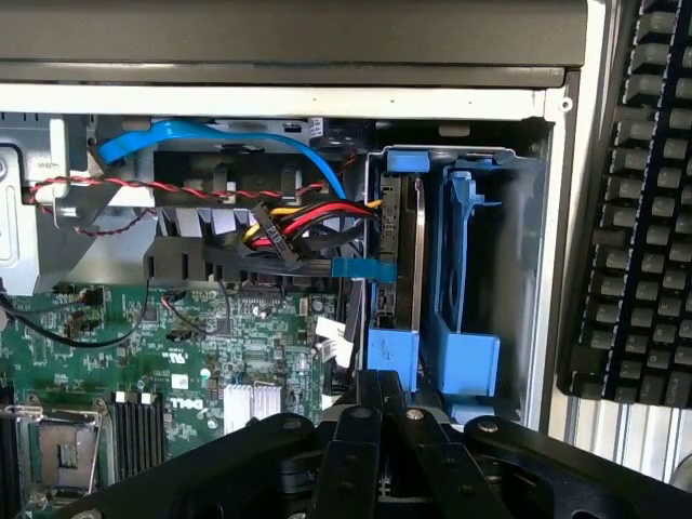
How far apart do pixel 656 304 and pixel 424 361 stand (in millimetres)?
201

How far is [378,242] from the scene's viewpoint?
0.18 metres

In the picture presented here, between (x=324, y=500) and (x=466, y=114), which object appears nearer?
(x=324, y=500)

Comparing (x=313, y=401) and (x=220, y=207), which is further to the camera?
(x=313, y=401)

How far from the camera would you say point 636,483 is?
0.08 metres

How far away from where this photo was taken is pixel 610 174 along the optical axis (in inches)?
11.68

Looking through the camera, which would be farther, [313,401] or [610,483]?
[313,401]

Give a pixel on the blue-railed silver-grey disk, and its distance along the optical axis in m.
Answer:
(403,270), 0.182 m

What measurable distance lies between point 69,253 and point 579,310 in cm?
35.4

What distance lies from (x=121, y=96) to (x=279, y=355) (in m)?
0.22

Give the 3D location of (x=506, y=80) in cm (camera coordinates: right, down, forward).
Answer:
(5.8, -6.6, 15.2)

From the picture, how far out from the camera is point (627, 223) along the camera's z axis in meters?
0.29

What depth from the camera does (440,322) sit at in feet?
0.64

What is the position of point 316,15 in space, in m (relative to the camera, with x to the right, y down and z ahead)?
(-0.011, -0.089, 0.152)

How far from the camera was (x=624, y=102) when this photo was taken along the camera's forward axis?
291mm

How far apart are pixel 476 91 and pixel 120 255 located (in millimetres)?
300

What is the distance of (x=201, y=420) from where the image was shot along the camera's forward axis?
1.117 feet

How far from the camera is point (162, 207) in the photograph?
0.24 m
